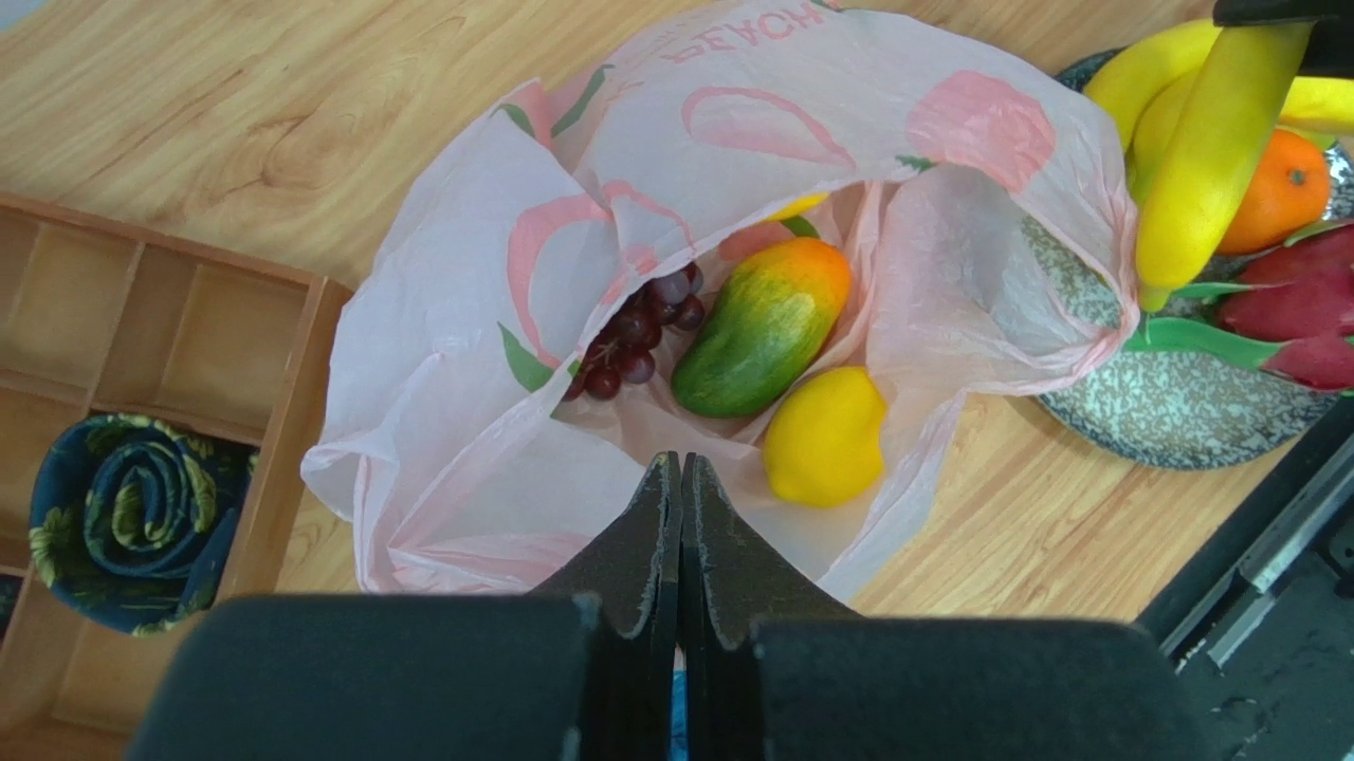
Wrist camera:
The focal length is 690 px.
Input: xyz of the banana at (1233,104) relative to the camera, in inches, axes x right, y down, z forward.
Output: (9.5, -4.9, 11.8)
